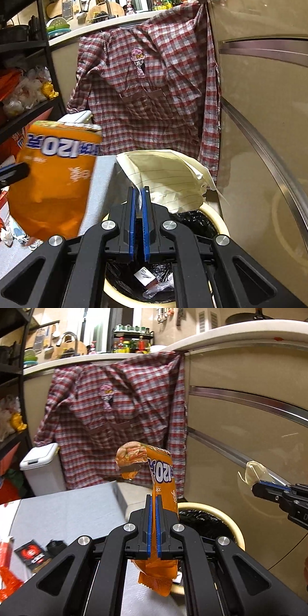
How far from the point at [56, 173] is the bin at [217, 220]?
31.1 cm

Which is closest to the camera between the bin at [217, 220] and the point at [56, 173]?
the point at [56, 173]

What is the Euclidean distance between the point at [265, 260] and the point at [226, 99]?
41.4 cm

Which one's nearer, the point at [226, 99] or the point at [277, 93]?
the point at [277, 93]

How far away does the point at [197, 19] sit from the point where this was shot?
42.2 cm

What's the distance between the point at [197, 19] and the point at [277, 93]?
42.5 cm

